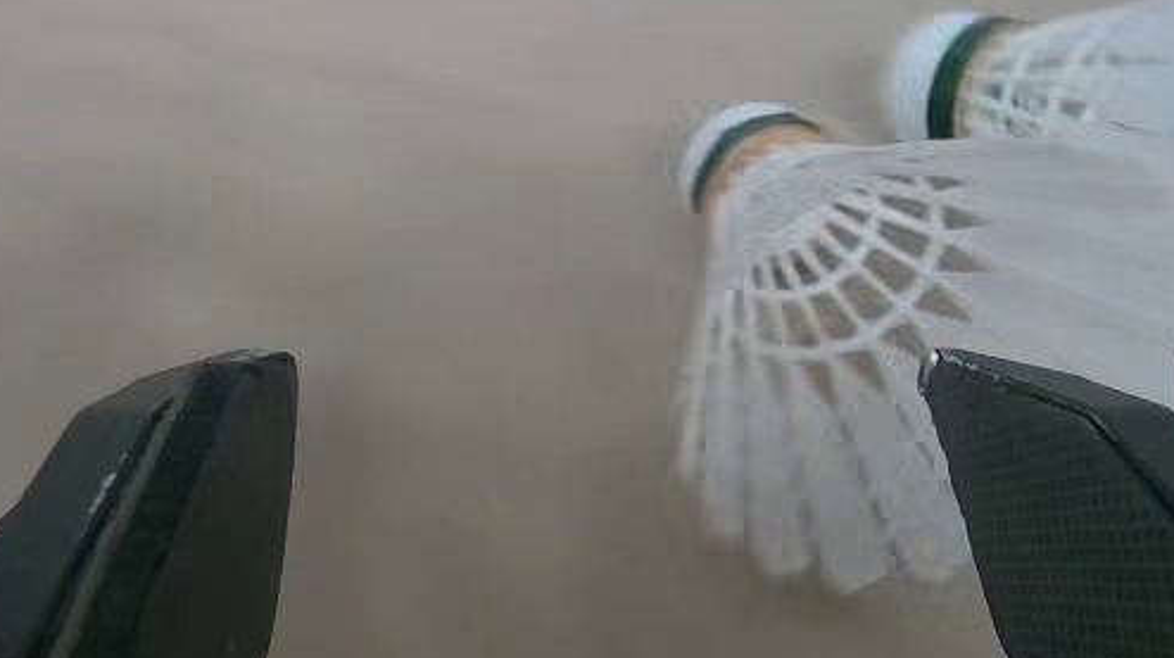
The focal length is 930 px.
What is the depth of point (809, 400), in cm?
14.9
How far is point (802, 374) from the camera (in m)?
0.149
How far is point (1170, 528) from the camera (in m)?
0.064
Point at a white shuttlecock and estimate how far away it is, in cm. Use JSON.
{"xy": [797, 302], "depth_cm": 15.5}
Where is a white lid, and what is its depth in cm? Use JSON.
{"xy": [913, 62], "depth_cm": 18.1}
